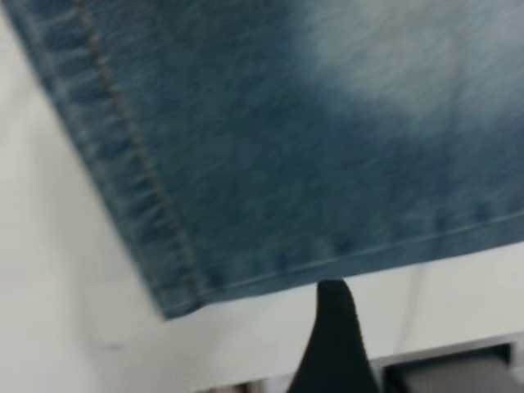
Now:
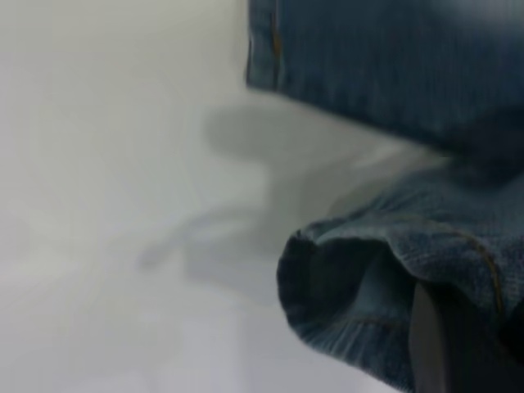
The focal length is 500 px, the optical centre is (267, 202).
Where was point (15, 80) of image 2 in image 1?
out of view
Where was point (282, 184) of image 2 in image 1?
out of view
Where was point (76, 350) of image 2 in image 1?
out of view
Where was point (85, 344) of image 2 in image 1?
out of view
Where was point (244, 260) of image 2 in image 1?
out of view
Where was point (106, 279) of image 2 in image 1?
out of view
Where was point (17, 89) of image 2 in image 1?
out of view
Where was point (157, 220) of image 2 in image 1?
out of view
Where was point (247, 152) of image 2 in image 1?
out of view
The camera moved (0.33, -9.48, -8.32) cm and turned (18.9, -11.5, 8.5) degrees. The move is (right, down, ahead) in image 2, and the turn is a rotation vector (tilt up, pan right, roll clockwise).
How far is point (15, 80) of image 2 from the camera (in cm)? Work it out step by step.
Match in image 1: out of view, so can't triangulate
Depth by eye: about 27.5 cm
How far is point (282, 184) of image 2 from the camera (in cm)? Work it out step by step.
Match in image 1: out of view, so can't triangulate
Depth by eye: about 27.2 cm
